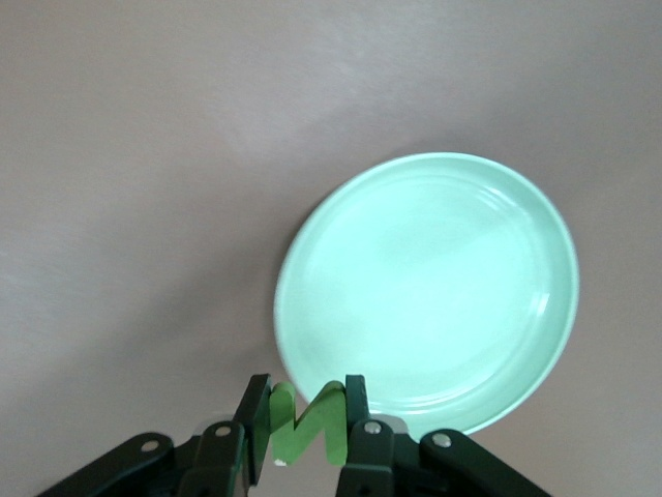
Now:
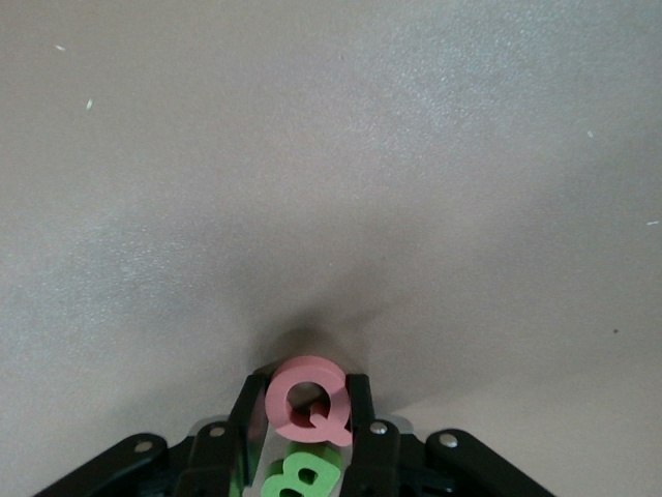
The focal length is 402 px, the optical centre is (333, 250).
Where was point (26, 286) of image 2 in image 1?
out of view
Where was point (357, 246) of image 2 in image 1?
[64, 438]
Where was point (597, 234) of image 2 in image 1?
[190, 419]
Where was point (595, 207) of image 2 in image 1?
[185, 408]
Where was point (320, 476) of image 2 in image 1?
out of view
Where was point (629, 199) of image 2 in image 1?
[202, 402]
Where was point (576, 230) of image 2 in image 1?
[179, 419]
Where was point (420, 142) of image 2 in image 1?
[86, 388]
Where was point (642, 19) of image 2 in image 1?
[185, 326]
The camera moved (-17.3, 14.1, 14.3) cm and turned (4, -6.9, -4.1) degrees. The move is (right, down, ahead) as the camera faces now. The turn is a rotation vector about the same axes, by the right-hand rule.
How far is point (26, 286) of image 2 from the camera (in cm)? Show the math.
Same point in image 1: out of view, so can't triangulate
Depth: about 15.4 cm
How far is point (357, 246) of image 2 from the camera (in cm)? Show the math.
Same point in image 1: (64, 438)
Lens distortion: small
Corrected for the turn = (64, 438) rotated by (-4, 6.9, 4.1) degrees = (109, 441)
Disparity in x = 109 - 357 = -248 px
Pixels from centre = 109 - 333 = -224 px
Depth = (focal length * move right - pixels from centre * move ahead) / disparity = (402 * (-17.3) - (-224) * 14.3) / (-248) = (-6954.6 - (-3203.2)) / (-248) = -3751.4 / (-248) = 15.1 cm
